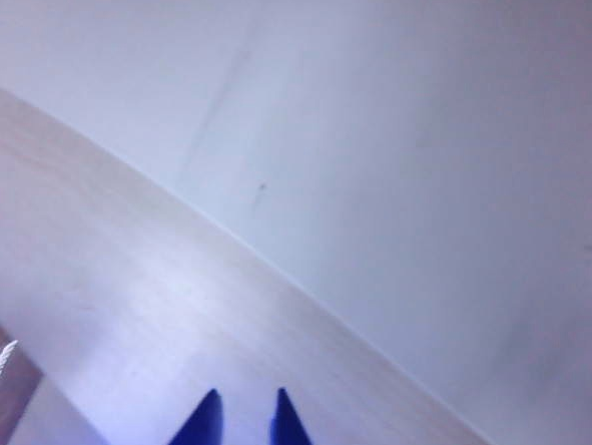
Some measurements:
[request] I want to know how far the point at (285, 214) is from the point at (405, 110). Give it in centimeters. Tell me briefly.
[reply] Estimated: 5.6cm.
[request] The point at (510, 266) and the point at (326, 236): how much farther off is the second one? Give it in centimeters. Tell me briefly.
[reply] Estimated 2.6cm.
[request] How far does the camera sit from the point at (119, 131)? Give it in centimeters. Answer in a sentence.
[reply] It's 21.3cm away.
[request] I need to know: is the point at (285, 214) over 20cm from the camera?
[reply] No
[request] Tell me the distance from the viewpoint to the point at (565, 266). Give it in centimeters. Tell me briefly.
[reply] About 13.1cm from the camera.
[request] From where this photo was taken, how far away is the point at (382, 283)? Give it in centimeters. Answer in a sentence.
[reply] The point at (382, 283) sits about 15.3cm away.
